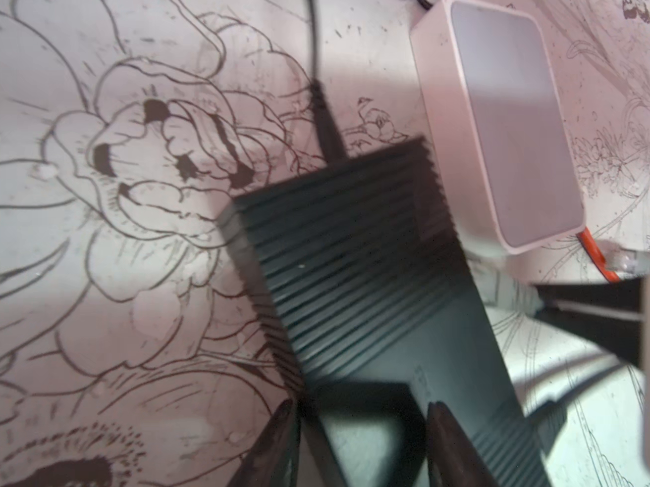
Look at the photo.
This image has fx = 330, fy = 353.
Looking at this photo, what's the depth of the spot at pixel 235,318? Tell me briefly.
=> Looks like 0.104 m.
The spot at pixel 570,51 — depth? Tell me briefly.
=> Somewhere near 0.205 m.
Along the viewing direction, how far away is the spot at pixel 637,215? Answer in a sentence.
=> It's about 0.215 m away.
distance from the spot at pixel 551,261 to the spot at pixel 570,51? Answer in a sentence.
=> It comes to 0.144 m.
